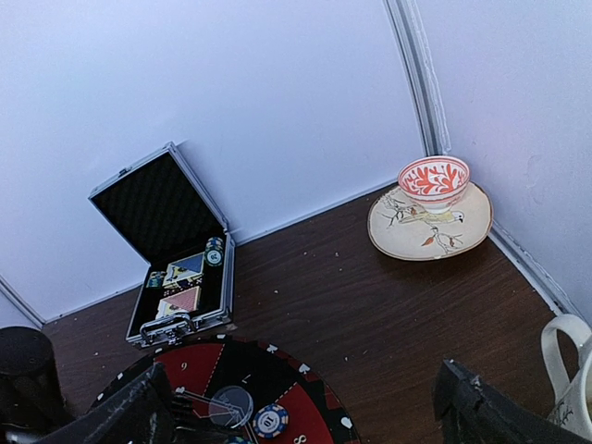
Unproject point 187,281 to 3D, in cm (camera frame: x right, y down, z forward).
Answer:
(-21.1, 11.6, 55.2)

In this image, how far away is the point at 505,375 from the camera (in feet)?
0.813

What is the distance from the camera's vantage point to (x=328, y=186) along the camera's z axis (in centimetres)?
61.3

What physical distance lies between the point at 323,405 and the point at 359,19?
0.567 m

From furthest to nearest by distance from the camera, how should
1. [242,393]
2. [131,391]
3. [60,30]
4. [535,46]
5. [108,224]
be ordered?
[108,224], [60,30], [242,393], [535,46], [131,391]

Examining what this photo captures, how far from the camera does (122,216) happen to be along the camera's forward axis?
1.790 feet

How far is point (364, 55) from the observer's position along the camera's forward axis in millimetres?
488

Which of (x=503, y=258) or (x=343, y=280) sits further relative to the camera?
(x=343, y=280)

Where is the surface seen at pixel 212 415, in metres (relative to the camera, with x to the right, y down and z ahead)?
(-0.112, 0.249, 0.334)

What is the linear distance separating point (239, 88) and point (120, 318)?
52.6cm

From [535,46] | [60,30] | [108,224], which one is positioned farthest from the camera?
[108,224]

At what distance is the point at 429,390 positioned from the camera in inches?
10.78

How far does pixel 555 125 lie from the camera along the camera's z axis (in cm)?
25.0

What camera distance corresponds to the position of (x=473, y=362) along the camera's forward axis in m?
0.276

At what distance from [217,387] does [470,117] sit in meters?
0.541

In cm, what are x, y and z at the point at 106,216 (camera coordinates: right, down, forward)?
(-38.0, -0.5, 53.7)

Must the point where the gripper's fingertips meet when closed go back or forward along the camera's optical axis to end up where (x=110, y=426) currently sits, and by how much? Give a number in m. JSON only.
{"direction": "back", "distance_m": 0.037}

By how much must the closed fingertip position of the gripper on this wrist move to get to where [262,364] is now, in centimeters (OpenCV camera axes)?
(-5.1, 13.4, 28.5)

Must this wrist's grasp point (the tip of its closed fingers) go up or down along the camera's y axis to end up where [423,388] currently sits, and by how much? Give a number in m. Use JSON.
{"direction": "down", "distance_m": 0.123}

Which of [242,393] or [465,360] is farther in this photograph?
[242,393]

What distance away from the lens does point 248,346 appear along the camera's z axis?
409 millimetres

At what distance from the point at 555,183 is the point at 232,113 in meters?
0.502

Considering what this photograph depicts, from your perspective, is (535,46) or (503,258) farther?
(503,258)

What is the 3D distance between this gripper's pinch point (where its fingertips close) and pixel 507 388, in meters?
0.277

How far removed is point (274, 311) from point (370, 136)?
35.9cm

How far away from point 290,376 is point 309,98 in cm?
43.6

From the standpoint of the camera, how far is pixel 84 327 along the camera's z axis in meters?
0.598
